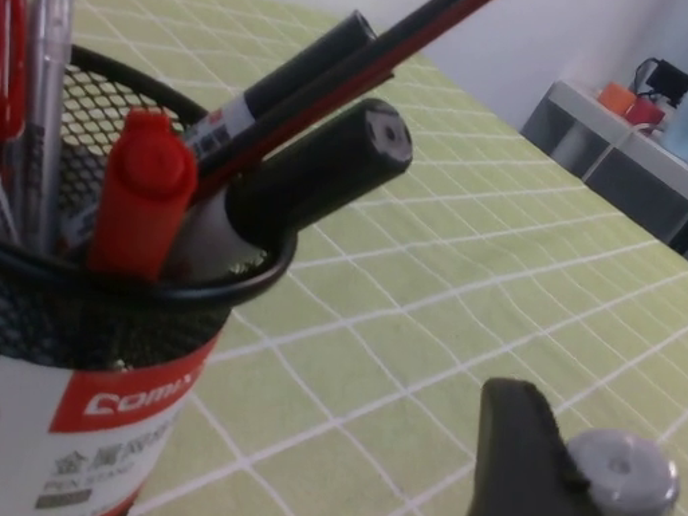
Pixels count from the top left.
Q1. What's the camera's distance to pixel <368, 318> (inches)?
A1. 14.3 in.

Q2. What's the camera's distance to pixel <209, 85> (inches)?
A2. 19.4 in.

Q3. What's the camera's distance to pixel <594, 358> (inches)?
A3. 17.5 in.

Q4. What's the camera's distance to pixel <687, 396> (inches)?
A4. 18.2 in.

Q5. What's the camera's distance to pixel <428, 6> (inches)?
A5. 6.2 in.

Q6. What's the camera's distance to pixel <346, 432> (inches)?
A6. 11.5 in.

